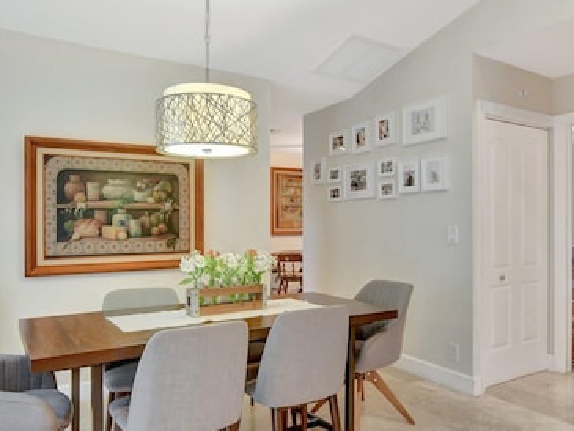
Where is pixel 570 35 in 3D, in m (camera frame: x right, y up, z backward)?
(1.91, 1.21, -3.23)

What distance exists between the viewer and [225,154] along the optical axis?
8.18ft

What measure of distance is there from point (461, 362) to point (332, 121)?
268 centimetres

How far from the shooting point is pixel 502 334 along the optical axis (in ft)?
12.3

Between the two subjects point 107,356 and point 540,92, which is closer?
point 107,356

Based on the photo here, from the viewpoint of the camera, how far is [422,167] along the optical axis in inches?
154

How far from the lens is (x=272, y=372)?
2.19 meters

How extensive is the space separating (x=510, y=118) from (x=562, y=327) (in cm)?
181

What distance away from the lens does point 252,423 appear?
3.05 m

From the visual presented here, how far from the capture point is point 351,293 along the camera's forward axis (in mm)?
4823

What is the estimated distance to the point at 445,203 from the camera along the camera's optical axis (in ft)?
12.2

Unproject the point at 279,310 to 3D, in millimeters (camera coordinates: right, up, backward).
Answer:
(-42, -538, -2705)

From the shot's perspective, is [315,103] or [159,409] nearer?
[159,409]

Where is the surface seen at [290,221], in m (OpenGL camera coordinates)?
(0.06, -0.10, -8.37)

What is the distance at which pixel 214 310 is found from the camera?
8.51 ft

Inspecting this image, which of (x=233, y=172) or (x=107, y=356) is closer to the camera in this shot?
(x=107, y=356)

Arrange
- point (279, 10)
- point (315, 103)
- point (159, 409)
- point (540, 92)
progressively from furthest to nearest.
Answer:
point (315, 103) → point (540, 92) → point (279, 10) → point (159, 409)

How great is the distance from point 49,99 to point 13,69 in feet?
0.90

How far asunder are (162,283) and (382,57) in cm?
261

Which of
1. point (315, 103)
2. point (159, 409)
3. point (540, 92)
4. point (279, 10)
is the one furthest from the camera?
point (315, 103)

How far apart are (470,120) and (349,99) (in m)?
1.50

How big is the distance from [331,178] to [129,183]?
2219mm

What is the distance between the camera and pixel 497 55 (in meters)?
3.60
